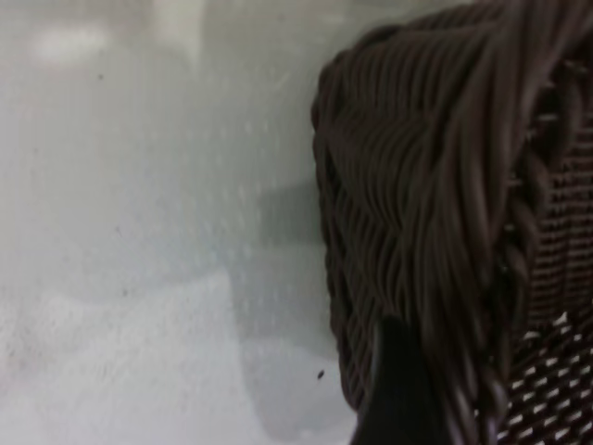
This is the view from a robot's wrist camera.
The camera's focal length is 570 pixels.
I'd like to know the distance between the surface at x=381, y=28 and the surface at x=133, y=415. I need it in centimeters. 16.0
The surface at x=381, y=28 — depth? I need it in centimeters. 18.4
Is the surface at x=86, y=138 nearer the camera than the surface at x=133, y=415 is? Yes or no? yes
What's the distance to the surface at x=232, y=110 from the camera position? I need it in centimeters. 17.9
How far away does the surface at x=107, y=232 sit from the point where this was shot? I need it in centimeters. 17.7
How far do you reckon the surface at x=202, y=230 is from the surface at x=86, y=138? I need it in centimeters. 4.7
